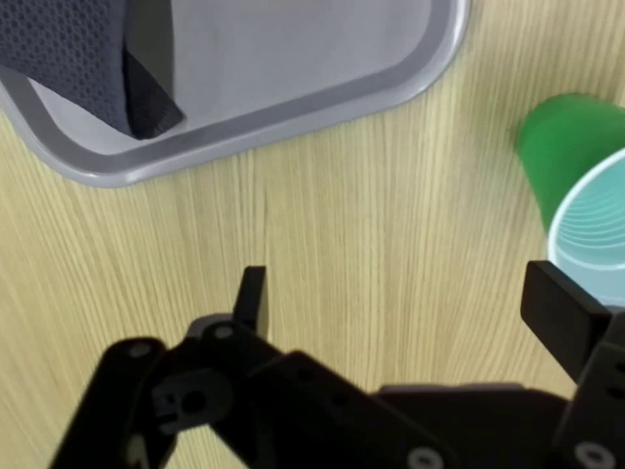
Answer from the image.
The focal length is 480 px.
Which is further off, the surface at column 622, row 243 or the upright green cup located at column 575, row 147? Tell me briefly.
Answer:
I think the surface at column 622, row 243.
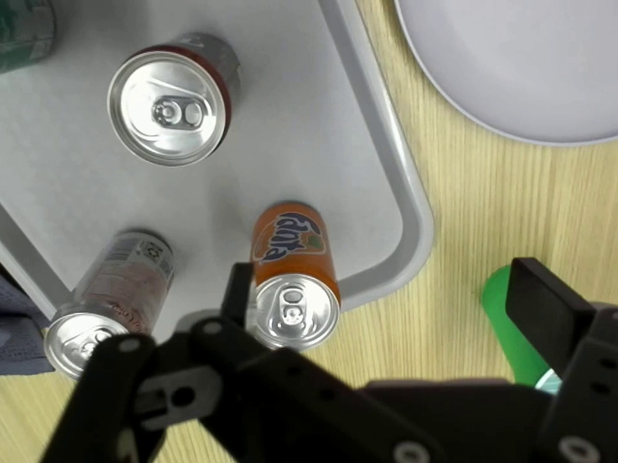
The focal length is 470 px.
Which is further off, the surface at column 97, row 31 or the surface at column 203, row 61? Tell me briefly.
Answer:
I think the surface at column 97, row 31.
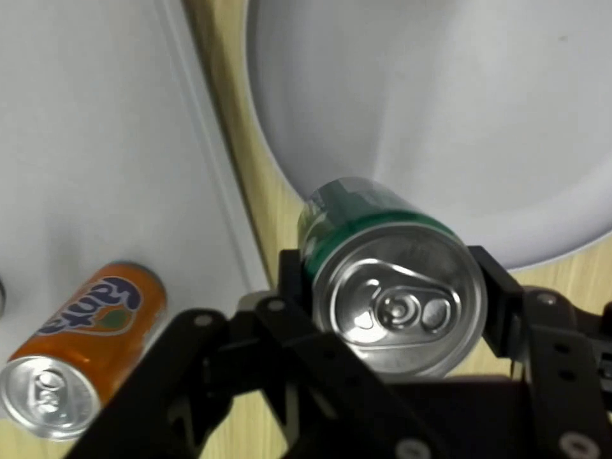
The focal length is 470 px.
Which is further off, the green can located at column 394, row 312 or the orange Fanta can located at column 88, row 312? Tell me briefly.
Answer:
I think the orange Fanta can.
